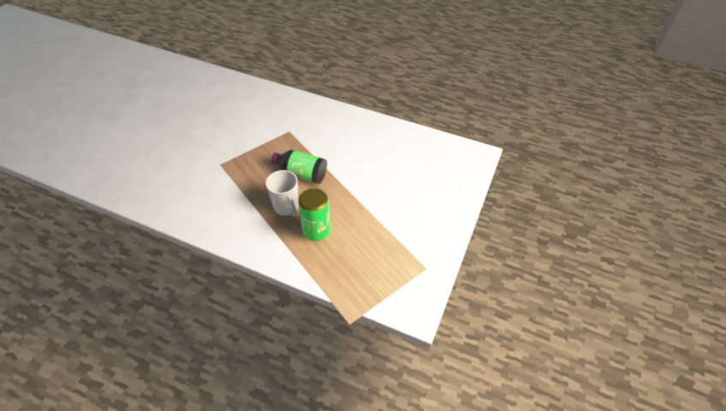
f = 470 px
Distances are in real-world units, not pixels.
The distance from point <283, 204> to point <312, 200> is 11.7 centimeters.
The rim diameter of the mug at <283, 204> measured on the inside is 7.0 centimeters.
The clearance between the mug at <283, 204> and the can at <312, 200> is 1.8 centimeters.
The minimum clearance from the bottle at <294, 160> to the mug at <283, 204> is 4.6 centimeters.
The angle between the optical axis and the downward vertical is 39°.
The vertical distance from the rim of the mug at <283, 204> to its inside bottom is 8.4 centimeters.
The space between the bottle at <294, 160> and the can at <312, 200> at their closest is 10.1 centimeters.
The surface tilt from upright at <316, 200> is 90°.
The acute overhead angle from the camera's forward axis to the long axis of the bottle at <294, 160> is 70°.
